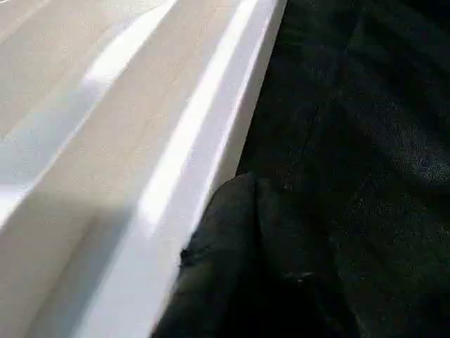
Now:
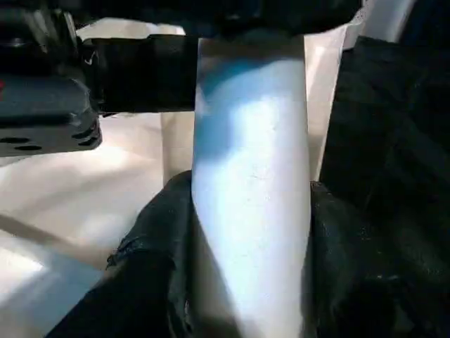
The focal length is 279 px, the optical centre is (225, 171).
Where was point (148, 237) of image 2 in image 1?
on the gripper
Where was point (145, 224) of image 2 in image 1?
on the gripper
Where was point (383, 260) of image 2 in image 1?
on the gripper
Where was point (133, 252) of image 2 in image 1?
on the gripper
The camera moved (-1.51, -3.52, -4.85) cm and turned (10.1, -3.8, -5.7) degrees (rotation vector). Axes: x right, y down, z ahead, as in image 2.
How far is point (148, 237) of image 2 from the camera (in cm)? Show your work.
In image 1: it moves with the camera, so can't triangulate
Estimated depth ≈ 7.1 cm
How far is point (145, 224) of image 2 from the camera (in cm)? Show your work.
In image 1: it moves with the camera, so can't triangulate
Estimated depth ≈ 7.7 cm
